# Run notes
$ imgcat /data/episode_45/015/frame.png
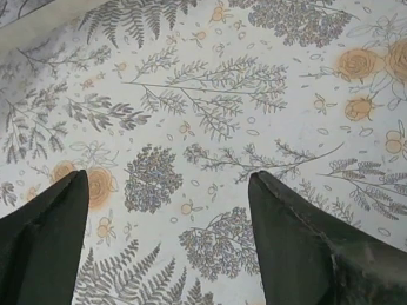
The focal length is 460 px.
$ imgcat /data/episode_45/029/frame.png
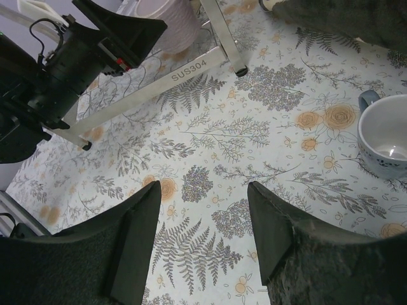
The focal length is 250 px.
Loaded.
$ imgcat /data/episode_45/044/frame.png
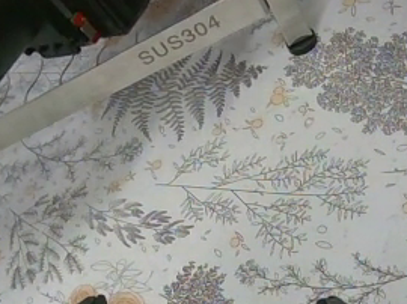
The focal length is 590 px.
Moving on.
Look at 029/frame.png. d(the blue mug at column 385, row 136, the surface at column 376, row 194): 6.6 cm.
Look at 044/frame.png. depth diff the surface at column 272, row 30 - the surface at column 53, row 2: 13.9 cm.
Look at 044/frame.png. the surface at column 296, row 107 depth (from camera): 44.1 cm.
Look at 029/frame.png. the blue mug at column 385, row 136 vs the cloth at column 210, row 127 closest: The blue mug.
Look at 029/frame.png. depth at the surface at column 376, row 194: 28.6 cm.
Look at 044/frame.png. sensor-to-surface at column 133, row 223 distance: 45.8 cm.
